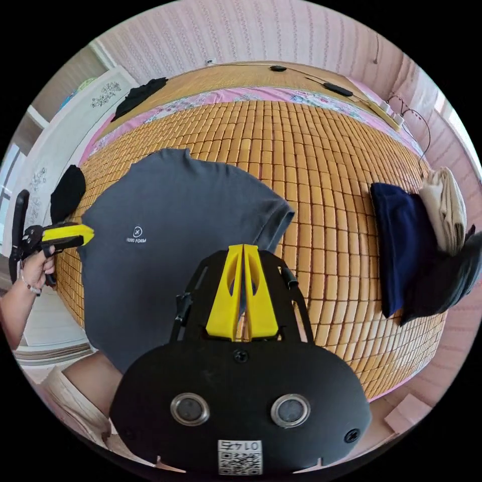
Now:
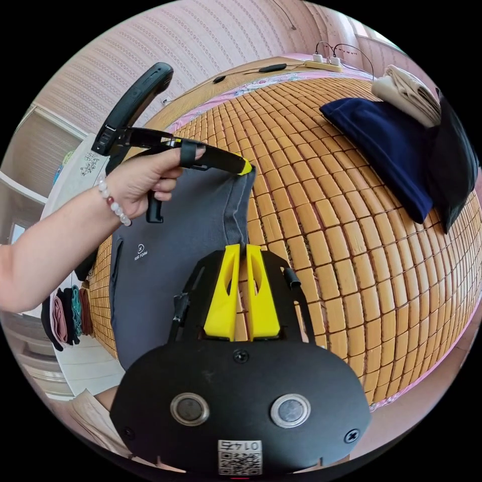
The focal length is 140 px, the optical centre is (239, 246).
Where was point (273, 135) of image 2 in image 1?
[320, 182]
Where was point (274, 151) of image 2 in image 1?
[316, 203]
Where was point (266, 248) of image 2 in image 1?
hidden
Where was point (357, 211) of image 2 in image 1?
[351, 293]
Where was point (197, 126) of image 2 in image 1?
[242, 113]
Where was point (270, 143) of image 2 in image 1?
[315, 191]
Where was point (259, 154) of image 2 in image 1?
[301, 198]
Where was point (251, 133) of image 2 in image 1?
[300, 165]
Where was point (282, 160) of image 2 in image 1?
[319, 219]
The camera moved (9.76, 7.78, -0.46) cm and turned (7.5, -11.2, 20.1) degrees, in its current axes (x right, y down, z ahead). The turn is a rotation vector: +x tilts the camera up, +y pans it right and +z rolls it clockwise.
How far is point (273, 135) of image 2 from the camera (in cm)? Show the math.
Match in image 1: (320, 182)
Lens distortion: too large to triangulate
Depth by eye ≈ 25.2 cm
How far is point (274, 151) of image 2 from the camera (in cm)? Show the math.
Match in image 1: (316, 203)
Lens distortion: too large to triangulate
Depth by eye ≈ 23.9 cm
